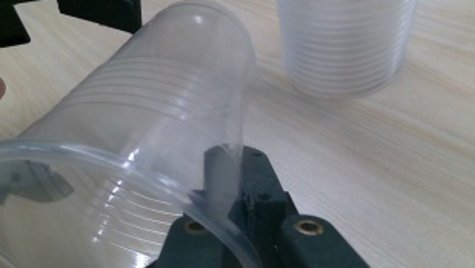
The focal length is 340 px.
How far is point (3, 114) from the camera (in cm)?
28.0
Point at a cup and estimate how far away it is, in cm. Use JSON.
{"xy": [346, 6], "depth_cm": 15.2}
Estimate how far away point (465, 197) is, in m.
0.14
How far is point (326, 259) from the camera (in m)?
0.06
